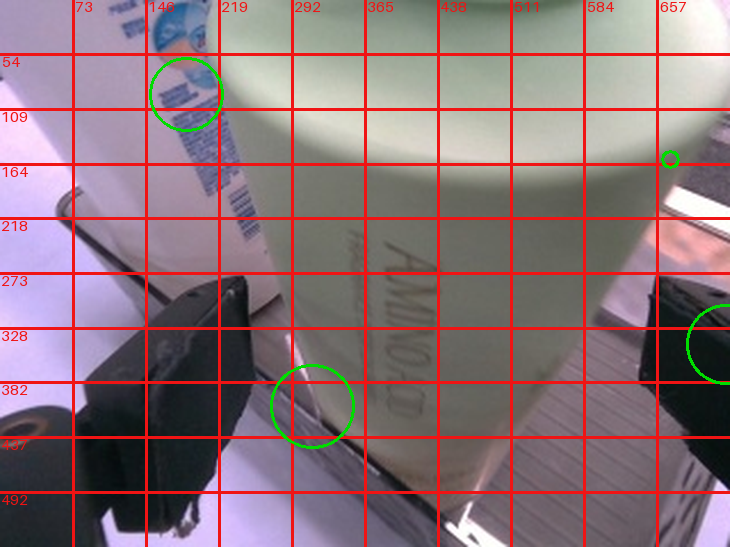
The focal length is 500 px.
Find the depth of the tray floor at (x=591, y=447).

21.1 centimeters.

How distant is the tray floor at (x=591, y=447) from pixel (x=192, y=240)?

19.0 centimeters.

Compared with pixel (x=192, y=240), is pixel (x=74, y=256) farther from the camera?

Yep.

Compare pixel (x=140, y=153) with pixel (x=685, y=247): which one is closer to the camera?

Pixel (x=140, y=153).

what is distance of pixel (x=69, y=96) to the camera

14.4 centimeters.

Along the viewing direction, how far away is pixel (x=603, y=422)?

21.7 centimeters.

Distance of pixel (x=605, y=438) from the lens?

21.3 centimeters.

